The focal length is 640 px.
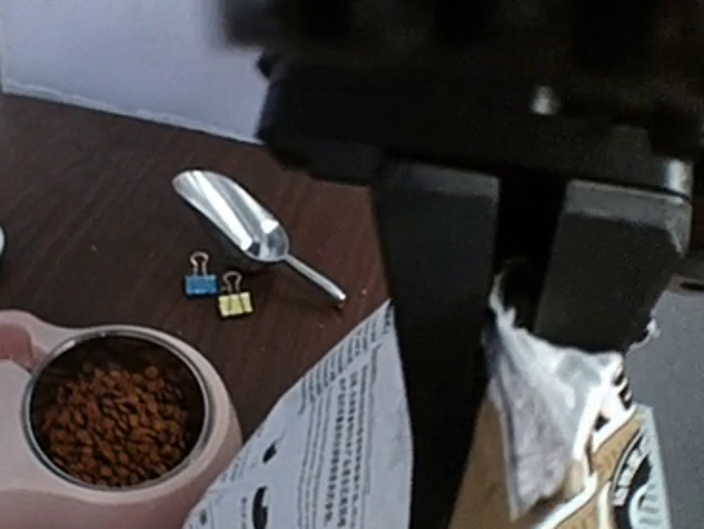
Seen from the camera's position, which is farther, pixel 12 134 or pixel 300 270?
pixel 12 134

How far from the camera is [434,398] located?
0.325 ft

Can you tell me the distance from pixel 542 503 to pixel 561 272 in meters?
0.035

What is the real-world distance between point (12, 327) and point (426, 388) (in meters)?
0.378

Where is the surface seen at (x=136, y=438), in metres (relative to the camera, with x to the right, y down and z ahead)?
(-0.127, 0.105, 0.359)

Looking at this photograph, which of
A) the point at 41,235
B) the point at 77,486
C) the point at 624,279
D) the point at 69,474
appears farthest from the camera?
the point at 41,235

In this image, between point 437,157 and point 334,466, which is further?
point 334,466

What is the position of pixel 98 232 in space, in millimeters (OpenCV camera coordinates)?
(-234, -30, 561)

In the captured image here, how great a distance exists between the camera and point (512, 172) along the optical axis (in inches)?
3.63

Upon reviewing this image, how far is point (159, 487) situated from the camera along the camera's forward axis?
0.328 metres

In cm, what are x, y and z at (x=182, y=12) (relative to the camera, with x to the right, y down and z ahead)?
(-19.9, -30.4, 71.3)

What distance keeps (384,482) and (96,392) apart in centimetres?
28.9

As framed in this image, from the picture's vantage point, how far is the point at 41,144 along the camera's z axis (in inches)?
25.98

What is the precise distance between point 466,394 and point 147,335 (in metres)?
0.350

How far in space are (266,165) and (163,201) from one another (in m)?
0.137

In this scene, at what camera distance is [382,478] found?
0.145m

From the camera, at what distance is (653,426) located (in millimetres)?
505

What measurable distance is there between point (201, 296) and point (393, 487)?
16.07 inches

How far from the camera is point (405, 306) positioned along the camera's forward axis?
0.097 metres

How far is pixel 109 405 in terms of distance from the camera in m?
0.365

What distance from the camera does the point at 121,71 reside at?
769 millimetres

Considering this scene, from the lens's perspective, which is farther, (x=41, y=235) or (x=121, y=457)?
(x=41, y=235)

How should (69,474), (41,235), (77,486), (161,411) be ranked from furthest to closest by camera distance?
1. (41,235)
2. (161,411)
3. (69,474)
4. (77,486)
